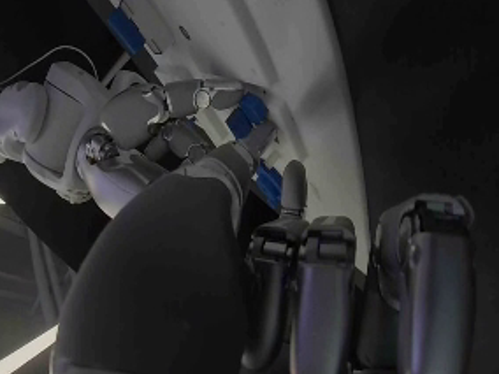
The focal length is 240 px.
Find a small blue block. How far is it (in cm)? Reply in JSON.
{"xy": [120, 23], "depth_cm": 27.1}
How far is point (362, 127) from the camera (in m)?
0.12
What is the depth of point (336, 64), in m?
0.10
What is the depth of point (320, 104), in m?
0.13
